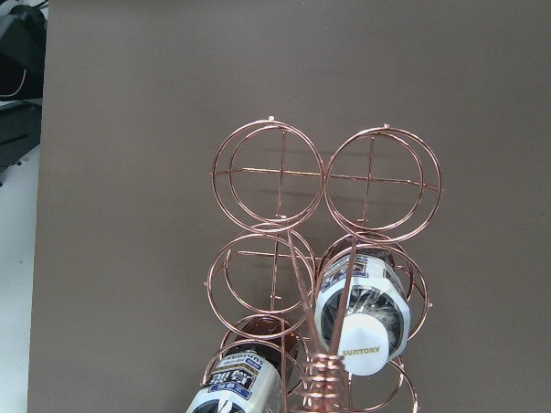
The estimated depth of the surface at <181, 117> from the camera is 47.5 cm.
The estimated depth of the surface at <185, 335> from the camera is 48.2 cm.
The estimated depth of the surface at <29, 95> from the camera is 55.2 cm.
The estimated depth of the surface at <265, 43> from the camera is 46.4 cm.
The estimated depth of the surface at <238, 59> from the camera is 46.7 cm.
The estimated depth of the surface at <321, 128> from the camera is 46.2 cm.
